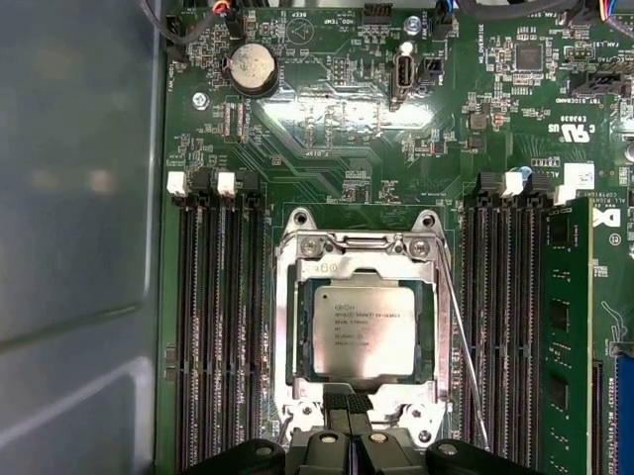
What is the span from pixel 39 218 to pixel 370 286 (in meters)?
0.117

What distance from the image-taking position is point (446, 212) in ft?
0.564

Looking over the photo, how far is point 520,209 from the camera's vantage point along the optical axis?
16.4cm

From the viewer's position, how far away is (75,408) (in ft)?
0.406

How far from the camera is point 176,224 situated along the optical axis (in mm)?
173

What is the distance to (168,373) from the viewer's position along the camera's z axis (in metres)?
0.172

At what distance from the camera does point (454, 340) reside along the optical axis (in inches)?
6.66

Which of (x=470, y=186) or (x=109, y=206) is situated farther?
(x=470, y=186)

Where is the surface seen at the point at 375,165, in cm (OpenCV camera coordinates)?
(2.6, -3.4, 17.3)

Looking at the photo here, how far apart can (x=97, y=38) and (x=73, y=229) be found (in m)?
0.065

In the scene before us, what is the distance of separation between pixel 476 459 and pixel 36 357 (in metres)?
0.116

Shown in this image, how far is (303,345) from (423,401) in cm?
5.6

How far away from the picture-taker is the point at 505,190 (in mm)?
154

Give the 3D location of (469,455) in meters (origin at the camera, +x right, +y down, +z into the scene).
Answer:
(0.037, 0.052, 0.095)

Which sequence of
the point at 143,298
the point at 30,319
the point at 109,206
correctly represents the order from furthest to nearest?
the point at 143,298, the point at 109,206, the point at 30,319

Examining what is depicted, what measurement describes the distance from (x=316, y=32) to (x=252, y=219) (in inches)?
3.52

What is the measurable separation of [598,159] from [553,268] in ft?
0.185

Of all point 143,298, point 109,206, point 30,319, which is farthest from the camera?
point 143,298

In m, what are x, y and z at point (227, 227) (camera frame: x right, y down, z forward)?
(-0.039, -0.007, 0.171)

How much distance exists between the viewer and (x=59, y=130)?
11.2 cm

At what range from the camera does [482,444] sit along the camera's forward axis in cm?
16.7

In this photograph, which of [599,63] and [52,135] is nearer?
[52,135]

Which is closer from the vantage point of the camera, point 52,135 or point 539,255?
point 52,135
